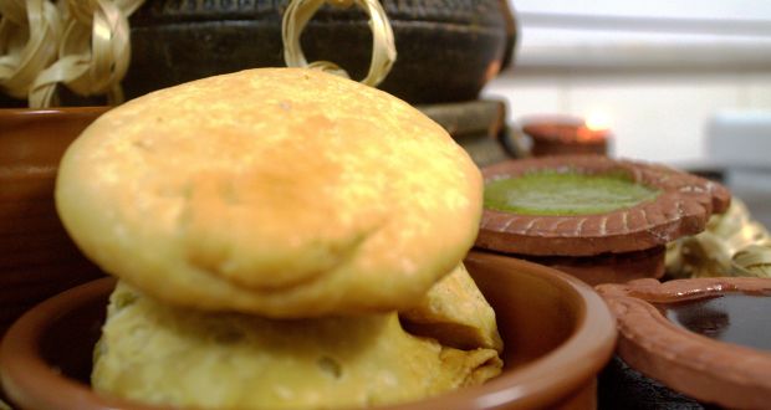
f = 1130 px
- How distant is the spot at pixel (100, 242) from the green chutney at (565, 194)?
(1) 6.8 inches
(2) 10.0 inches
- (1)
- Distance between the spot at pixel (199, 149) and the golden brown crust at (272, 195) please
(1) 3.6 inches
(2) 7.5 inches
(3) 1.7 inches
(4) 0.8 inches
- (4)
- Tell me the distance between the camera and the golden brown crust at (272, 195).
(1) 40.6 inches
(2) 8.6 inches
(3) 14.4 inches
(4) 24.2 inches
- (2)
- Depth estimate for the green chutney at (565, 194), please.
(1) 26.8 inches
(2) 51.5 inches
(3) 99.1 inches
(4) 13.9 inches
- (4)
- Which object lies further away from the lens, the spot at pixel (100, 242) or the spot at pixel (612, 271)?
(1) the spot at pixel (612, 271)
(2) the spot at pixel (100, 242)
- (1)
- Range to the spot at pixel (199, 149)?
(1) 18.6 inches
(2) 9.0 inches
- (2)
- How far off is the spot at pixel (157, 188) from whoever took this picture?
(1) 5.3 inches
(2) 8.7 inches
- (2)
